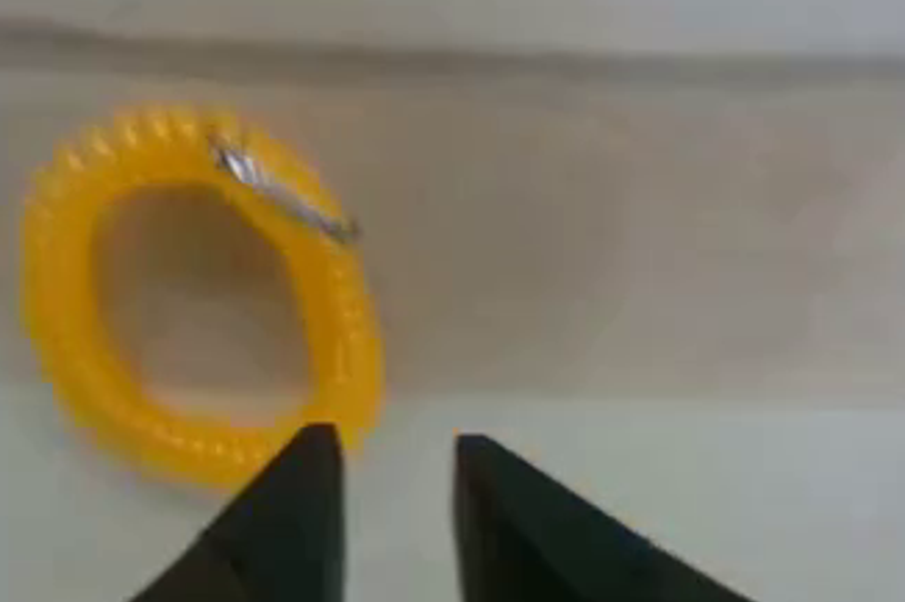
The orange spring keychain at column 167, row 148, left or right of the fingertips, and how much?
left 0.037 meters

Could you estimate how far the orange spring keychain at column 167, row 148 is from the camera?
approx. 0.148 meters

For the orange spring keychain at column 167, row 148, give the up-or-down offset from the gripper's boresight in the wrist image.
up 0.030 meters

